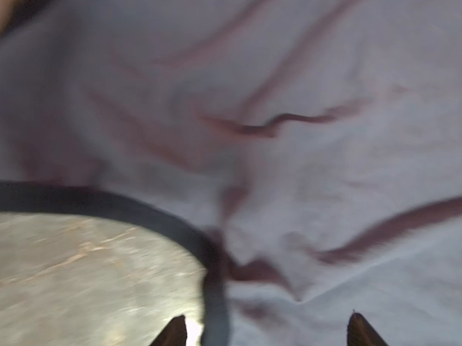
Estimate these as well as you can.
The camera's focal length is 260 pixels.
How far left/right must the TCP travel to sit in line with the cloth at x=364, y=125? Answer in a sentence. The lateral offset of the cloth at x=364, y=125 from the gripper fingertips is 8.4 cm to the right.
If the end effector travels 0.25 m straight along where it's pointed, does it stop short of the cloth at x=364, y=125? No
